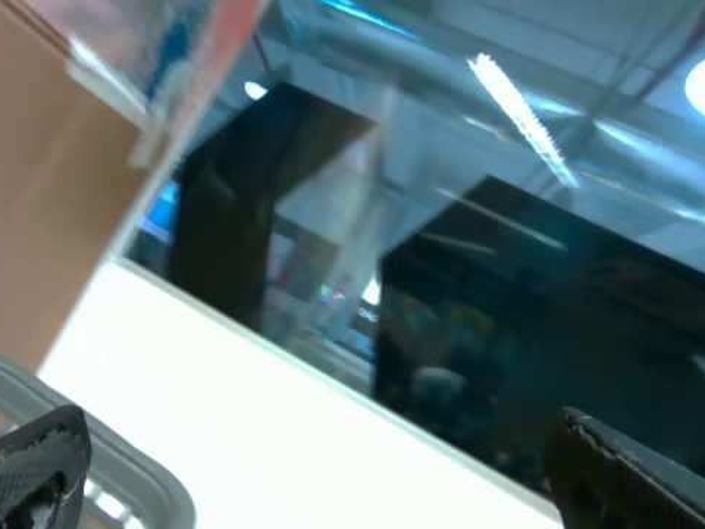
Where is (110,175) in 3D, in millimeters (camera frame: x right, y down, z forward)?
(-367, -135, 693)

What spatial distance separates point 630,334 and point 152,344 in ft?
2.540

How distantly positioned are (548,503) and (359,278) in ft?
1.436

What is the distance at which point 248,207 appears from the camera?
81.8 cm

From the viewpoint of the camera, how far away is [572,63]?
234.9 cm

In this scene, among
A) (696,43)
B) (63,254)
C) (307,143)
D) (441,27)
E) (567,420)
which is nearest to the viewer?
(567,420)

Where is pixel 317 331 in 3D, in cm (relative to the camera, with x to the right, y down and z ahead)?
(-5.9, 11.1, 79.1)

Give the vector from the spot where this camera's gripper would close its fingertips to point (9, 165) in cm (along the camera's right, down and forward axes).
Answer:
(-39.6, -15.1, 43.2)

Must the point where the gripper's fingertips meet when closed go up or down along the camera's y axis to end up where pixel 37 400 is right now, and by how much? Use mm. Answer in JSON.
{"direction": "down", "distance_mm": 87}

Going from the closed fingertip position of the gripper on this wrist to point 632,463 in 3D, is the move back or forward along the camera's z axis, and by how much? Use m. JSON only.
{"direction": "back", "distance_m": 0.020}

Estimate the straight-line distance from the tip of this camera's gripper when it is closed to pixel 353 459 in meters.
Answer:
0.681

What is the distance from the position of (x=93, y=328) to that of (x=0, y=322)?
16.0cm

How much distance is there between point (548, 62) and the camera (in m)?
2.396

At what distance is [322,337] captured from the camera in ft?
2.591

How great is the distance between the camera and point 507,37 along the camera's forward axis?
7.975 ft

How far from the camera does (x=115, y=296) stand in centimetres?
77.9

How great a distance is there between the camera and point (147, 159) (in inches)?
29.70

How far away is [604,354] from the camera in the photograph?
0.789 meters

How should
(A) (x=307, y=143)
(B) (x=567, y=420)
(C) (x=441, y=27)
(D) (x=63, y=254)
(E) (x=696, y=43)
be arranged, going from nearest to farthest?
(B) (x=567, y=420) < (D) (x=63, y=254) < (A) (x=307, y=143) < (E) (x=696, y=43) < (C) (x=441, y=27)

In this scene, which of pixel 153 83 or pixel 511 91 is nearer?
pixel 153 83

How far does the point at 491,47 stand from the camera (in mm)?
2481

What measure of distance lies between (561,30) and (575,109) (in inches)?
14.66

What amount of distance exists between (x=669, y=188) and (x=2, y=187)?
2.562 m

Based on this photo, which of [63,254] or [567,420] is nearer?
[567,420]

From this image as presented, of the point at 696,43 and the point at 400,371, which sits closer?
the point at 400,371

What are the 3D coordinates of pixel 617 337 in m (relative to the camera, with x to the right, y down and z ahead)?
(0.420, 0.116, 0.792)

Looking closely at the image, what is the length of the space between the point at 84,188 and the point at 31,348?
27.4 cm
